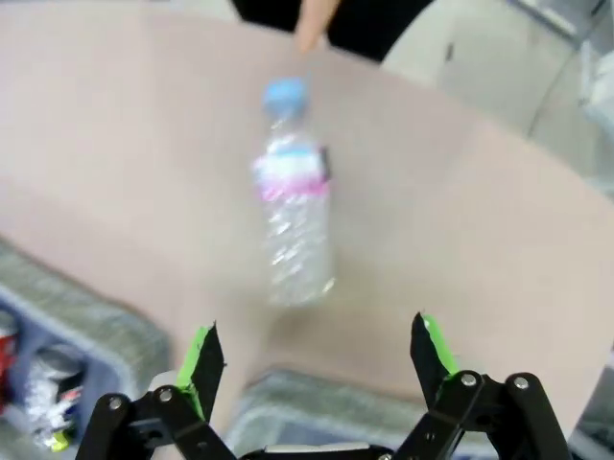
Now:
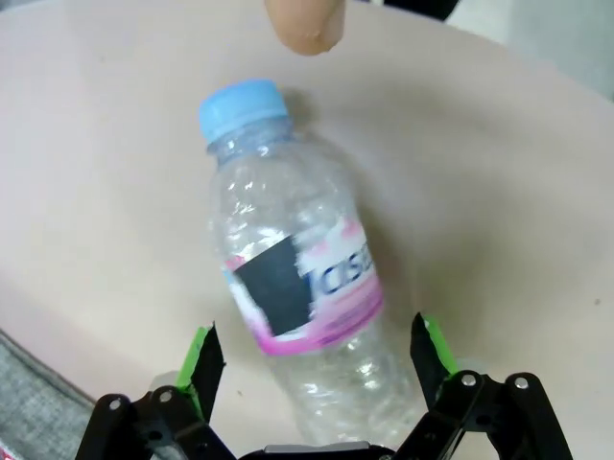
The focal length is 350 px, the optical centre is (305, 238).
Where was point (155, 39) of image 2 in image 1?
[207, 48]
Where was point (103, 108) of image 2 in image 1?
[166, 79]
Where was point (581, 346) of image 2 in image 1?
[441, 231]
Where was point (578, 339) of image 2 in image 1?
[438, 226]
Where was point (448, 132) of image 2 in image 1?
[354, 110]
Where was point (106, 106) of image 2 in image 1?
[169, 79]
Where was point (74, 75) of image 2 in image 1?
[145, 57]
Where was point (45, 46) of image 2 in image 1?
[121, 34]
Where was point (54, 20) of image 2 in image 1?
[129, 19]
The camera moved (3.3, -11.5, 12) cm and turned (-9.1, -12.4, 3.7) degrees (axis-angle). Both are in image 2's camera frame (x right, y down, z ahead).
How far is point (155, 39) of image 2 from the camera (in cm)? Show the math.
Same point in image 1: (207, 48)
Lens distortion: too large to triangulate
Depth by eye ≈ 14.8 cm
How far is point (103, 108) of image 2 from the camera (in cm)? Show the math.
Same point in image 1: (166, 79)
Lens distortion: too large to triangulate
Depth by eye ≈ 16.1 cm
